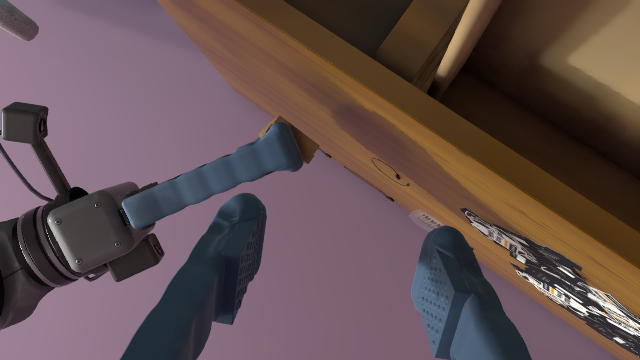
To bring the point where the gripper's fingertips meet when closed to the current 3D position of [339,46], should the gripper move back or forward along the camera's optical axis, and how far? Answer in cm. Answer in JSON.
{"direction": "forward", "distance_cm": 11.6}

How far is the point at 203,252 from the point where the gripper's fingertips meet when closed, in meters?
0.057

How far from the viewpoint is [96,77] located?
835 millimetres

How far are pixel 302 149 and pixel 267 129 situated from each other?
28 millimetres

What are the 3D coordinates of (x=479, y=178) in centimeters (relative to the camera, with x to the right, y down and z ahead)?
(10.5, -0.1, 30.3)

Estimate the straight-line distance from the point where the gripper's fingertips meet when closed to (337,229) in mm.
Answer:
593

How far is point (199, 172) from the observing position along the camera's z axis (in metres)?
0.312

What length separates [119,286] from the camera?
0.785 meters

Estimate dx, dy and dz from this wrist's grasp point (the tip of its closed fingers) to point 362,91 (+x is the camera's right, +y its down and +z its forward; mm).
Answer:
(20, -84, 123)

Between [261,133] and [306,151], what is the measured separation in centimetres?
6.1

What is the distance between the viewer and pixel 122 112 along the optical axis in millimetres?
822

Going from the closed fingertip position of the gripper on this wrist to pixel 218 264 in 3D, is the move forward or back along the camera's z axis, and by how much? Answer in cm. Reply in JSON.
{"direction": "back", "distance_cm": 4.0}

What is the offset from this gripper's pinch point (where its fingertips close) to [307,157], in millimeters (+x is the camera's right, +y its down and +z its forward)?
(-17, -43, 154)

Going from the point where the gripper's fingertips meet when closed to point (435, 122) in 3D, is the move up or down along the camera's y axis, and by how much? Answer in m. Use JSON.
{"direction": "up", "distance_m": 0.062}

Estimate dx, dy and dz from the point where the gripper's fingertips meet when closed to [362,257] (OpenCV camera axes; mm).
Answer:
(62, 100, 581)

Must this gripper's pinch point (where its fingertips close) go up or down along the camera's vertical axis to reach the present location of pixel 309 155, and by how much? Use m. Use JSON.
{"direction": "up", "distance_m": 0.044}

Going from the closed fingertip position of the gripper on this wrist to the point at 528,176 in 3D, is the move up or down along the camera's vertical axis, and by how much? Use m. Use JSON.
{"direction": "up", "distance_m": 0.029}

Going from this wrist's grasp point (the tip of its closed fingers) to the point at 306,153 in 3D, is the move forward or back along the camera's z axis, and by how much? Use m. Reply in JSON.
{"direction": "forward", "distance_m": 0.154}

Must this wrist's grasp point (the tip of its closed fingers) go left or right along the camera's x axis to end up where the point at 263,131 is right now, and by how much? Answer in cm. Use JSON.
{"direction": "left", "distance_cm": 5.2}

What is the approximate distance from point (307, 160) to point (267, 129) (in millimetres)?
36
